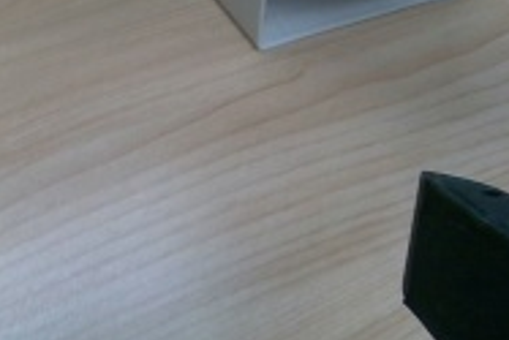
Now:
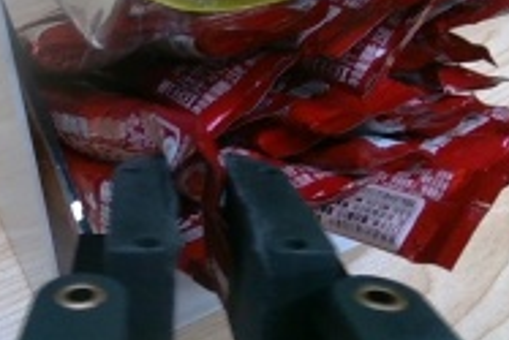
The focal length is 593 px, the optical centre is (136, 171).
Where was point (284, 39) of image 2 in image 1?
out of view
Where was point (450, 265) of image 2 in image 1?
out of view
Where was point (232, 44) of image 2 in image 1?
out of view
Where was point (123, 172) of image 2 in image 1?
out of view
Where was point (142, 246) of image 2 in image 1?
on the gripper
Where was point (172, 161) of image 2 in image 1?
out of view
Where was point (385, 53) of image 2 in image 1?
out of view
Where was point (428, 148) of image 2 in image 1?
out of view
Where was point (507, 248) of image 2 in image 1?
out of view
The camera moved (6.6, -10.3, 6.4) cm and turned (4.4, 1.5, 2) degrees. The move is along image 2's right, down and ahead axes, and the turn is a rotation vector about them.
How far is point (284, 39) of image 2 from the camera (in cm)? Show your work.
Same point in image 1: out of view, so can't triangulate
Depth ~ 11.3 cm
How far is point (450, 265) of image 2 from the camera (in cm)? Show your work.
Same point in image 1: out of view, so can't triangulate
Depth ~ 11.4 cm
